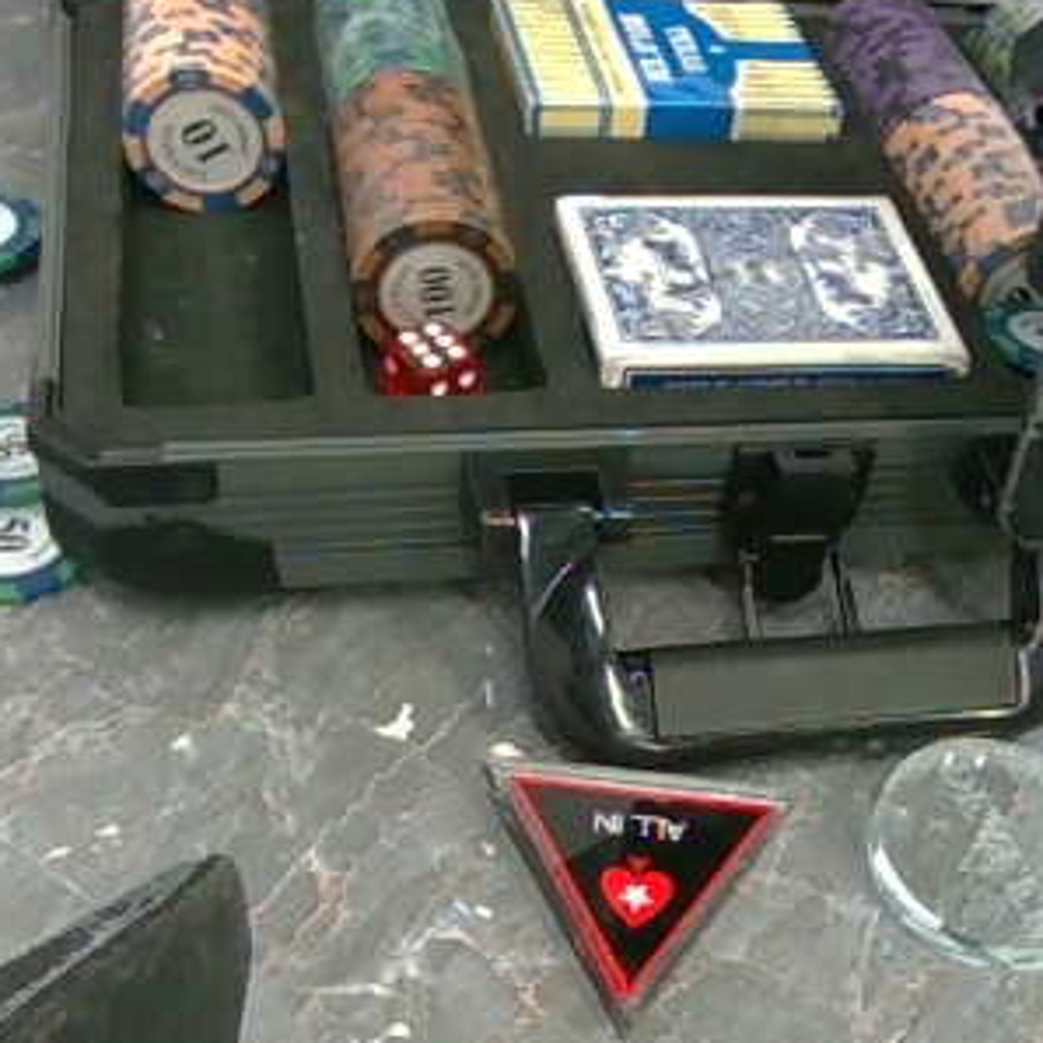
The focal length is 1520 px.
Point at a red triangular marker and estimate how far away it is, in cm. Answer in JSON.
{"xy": [635, 845], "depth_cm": 32.1}
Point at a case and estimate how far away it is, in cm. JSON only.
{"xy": [243, 477], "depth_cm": 31.6}
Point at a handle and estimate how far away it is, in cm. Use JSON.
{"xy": [677, 705], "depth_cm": 33.1}
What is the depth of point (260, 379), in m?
0.36
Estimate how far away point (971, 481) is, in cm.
36.4
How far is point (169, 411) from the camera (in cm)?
31.6
